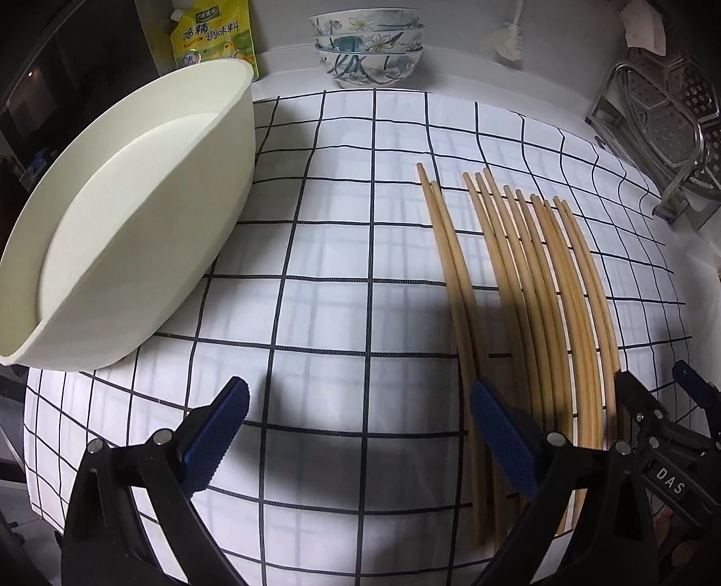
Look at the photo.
> Of the spot at pixel [540, 240] and the spot at pixel [166, 276], which has the smaller depth?
For the spot at pixel [540, 240] versus the spot at pixel [166, 276], closer to the camera is the spot at pixel [166, 276].
> How far is the spot at pixel [426, 518] from me, looking through this camera?
Along the camera's viewing axis, the spot at pixel [426, 518] is 9.9 cm out.
> Calculate the distance from the spot at pixel [540, 240] to the spot at pixel [536, 249].
distance from the spot at pixel [540, 240] to the spot at pixel [536, 249] is roughly 1.5 cm
